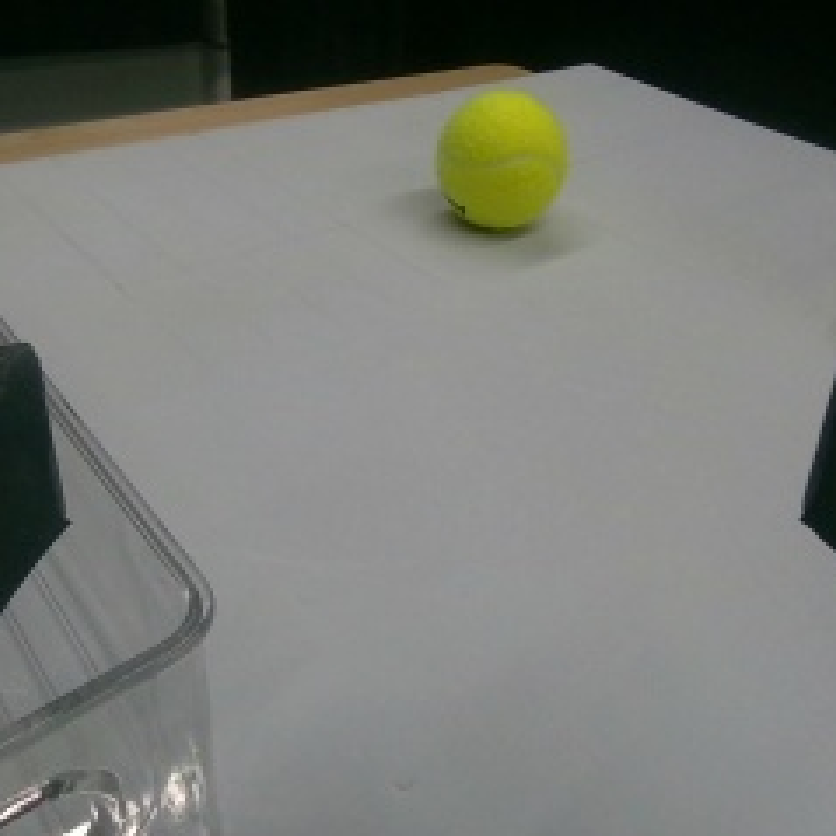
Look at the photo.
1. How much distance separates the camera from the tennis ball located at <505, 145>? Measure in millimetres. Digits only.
359
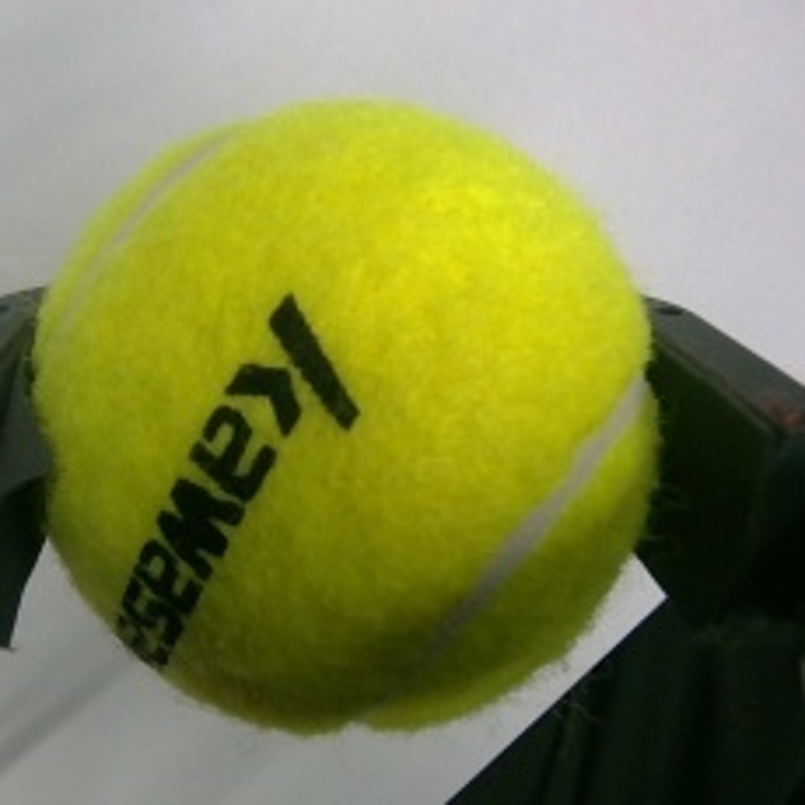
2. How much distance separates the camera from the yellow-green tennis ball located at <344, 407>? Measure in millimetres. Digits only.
64
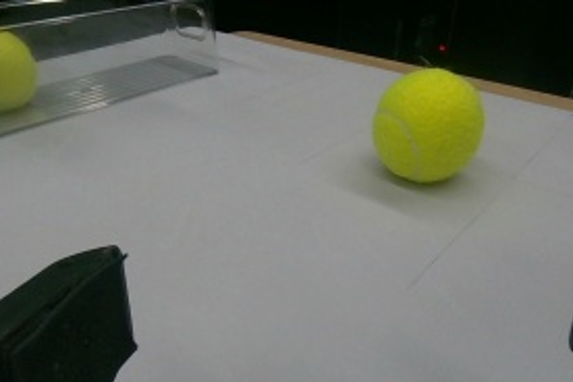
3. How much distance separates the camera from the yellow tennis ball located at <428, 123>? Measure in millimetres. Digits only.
245
